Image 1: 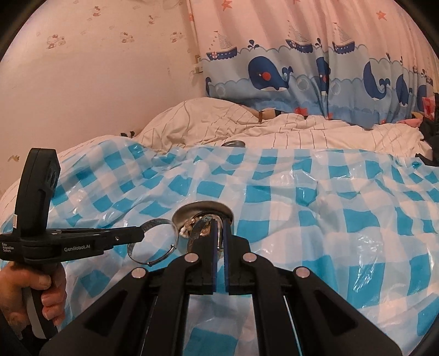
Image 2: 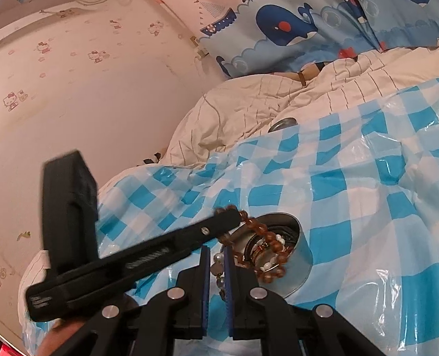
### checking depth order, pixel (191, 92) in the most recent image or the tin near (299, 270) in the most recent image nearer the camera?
the tin near (299, 270) in the most recent image

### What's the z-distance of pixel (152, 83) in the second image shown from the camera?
43.6 inches

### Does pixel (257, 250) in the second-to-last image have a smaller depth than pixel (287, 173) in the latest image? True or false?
true

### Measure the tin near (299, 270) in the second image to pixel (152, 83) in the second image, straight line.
48.3 inches

